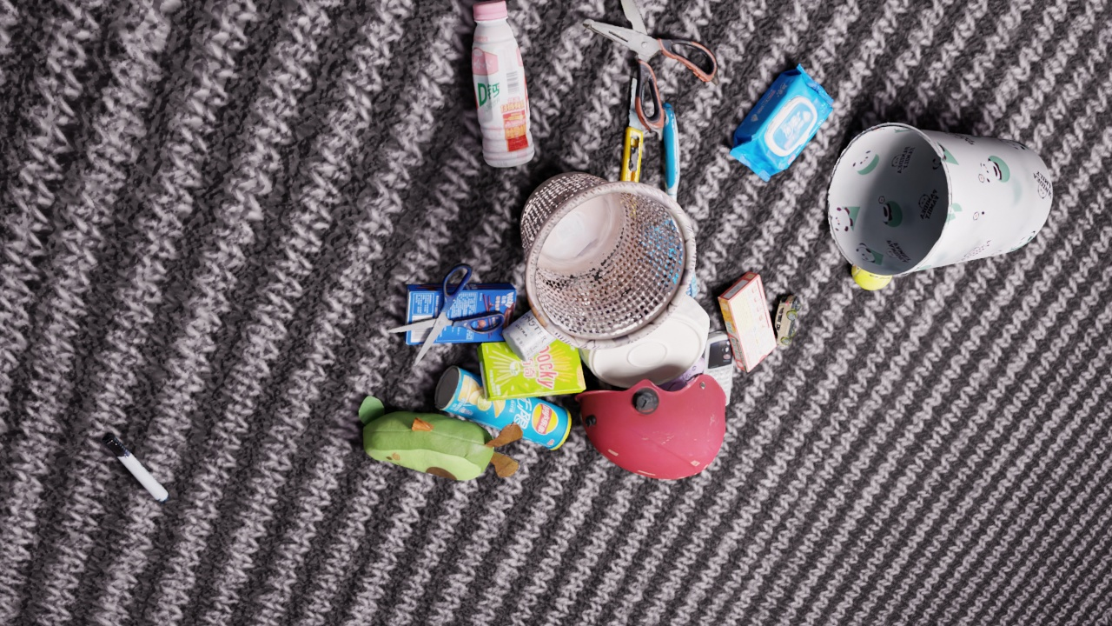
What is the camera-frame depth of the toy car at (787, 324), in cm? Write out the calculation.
Opposite edges: (791, 294), (783, 347)
Real size across the view ≈ 9.2 cm
Size in the image = sqrt((791 - 783)^2 + (347 - 294)^2) = 54 px
Focal length ≈ 800 px
Depth = focal length * real size / size in the image = 800 * 9.2 / 54 = 136.3 cm
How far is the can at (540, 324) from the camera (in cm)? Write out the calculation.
Opposite edges: (527, 278), (582, 345)
Real size across the view ≈ 12.7 cm
Size in the image = sqrt((582 - 527)^2 + (345 - 278)^2) = 87 px
Depth = focal length * real size / size in the image = 800 * 12.7 / 87 = 116.8 cm
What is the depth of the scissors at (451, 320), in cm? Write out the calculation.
Opposite edges: (386, 331), (516, 293)
Real size across the view ≈ 19.1 cm
Size in the image = sqrt((516 - 386)^2 + (331 - 293)^2) = 135 px
Depth = focal length * real size / size in the image = 800 * 19.1 / 135 = 113.2 cm
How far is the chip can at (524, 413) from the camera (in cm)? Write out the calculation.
Opposite edges: (437, 384), (568, 434)
Real size across the view ≈ 21.7 cm
Size in the image = sqrt((568 - 437)^2 + (434 - 384)^2) = 140 px
Depth = focal length * real size / size in the image = 800 * 21.7 / 140 = 124.0 cm
